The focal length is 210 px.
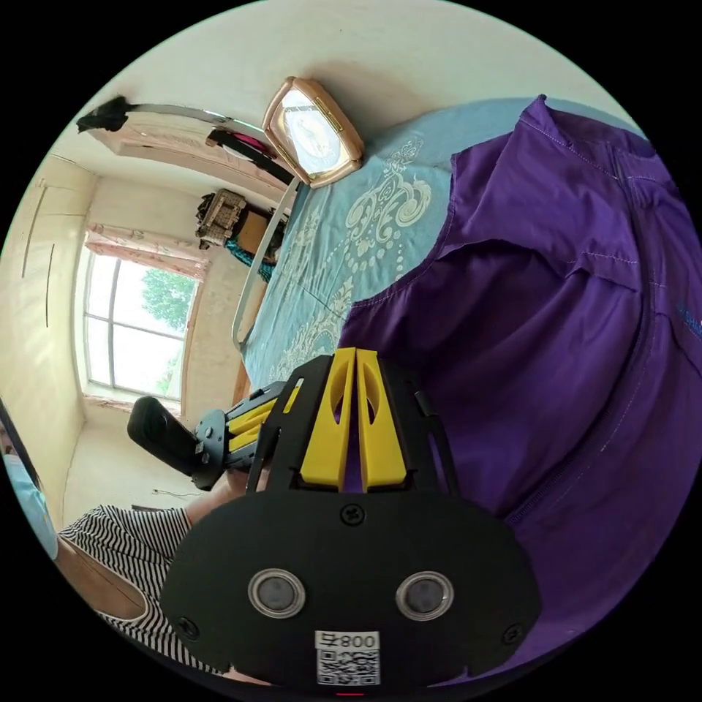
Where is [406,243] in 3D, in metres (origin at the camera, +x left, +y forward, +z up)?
(-0.061, 0.213, 0.132)

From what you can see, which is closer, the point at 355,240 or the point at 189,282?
the point at 355,240

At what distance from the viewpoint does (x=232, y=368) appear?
2349 millimetres

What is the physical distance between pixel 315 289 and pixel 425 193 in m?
0.25

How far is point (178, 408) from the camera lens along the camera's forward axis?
86.56 inches

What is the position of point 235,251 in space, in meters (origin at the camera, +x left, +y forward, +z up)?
(0.965, 1.392, 0.871)

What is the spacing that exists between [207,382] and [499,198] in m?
2.94

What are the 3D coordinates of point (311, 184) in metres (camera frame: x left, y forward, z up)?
(0.129, 0.486, 0.525)

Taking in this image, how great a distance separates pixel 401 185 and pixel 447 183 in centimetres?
8.4

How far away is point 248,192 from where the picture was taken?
102.7 centimetres

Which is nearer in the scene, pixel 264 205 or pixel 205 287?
pixel 264 205

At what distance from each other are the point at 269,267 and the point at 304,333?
1.53 metres

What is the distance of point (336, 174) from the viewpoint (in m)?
0.39

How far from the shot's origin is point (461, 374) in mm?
136

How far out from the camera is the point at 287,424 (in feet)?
0.24

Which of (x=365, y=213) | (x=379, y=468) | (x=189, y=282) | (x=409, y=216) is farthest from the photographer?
(x=189, y=282)

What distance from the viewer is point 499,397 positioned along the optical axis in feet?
0.37

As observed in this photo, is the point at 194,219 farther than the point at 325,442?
Yes

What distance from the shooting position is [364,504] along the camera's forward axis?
0.05 meters

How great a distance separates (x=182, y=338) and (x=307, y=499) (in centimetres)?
280.2

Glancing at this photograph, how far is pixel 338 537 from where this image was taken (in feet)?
0.13

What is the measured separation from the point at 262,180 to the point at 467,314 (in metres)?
1.52

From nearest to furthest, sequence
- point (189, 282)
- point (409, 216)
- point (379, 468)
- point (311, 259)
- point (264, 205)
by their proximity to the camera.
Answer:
point (379, 468) → point (409, 216) → point (311, 259) → point (264, 205) → point (189, 282)
